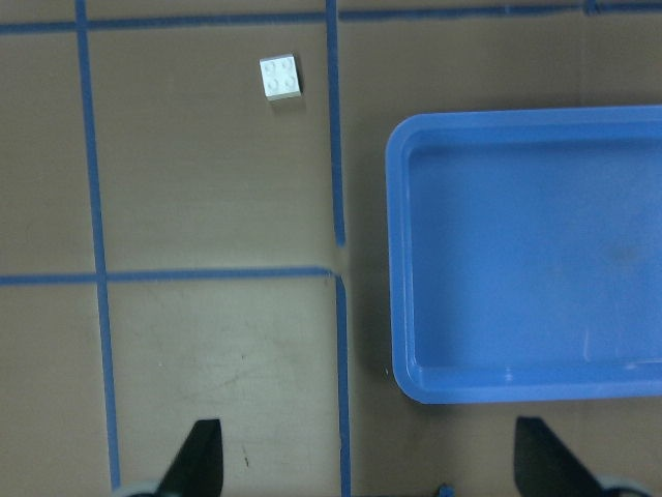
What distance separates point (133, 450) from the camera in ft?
1.66

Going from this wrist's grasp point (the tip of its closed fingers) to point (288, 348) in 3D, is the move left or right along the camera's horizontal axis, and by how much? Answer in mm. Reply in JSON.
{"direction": "left", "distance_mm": 59}

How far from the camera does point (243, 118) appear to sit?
46.9cm

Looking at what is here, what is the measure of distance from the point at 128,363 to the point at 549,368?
1.413 feet

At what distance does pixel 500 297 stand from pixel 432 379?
4.17 inches

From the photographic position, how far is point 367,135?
1.540 feet

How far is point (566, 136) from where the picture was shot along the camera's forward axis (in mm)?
461

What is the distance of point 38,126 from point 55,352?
229 mm

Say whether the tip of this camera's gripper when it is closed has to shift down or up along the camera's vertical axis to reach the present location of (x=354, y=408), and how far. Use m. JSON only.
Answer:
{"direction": "down", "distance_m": 0.106}

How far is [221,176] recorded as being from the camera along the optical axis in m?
0.47

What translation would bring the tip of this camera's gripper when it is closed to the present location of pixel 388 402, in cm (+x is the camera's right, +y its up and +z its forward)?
(4.4, -9.9, 33.5)

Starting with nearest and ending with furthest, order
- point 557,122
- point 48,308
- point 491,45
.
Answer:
point 557,122, point 491,45, point 48,308

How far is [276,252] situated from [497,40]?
0.969 ft

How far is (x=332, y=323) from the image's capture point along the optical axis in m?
0.49

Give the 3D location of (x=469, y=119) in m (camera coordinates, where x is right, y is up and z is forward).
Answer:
(0.122, 0.118, 0.434)

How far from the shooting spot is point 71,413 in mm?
501

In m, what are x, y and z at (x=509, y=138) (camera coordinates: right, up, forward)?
(0.169, 0.108, 0.461)

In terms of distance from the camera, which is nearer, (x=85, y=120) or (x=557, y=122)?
(x=557, y=122)

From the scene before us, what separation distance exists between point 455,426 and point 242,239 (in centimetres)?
29.1

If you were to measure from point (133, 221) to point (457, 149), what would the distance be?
1.077ft

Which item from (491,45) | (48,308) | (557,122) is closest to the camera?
(557,122)

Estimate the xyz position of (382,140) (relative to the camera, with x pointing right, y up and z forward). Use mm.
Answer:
(47, 108, 470)

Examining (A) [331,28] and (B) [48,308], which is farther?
(B) [48,308]

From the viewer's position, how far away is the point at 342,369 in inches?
19.41

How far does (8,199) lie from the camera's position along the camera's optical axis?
18.91 inches

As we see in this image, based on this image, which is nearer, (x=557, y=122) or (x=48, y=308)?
(x=557, y=122)

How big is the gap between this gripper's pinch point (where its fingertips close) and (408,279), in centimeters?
32.2
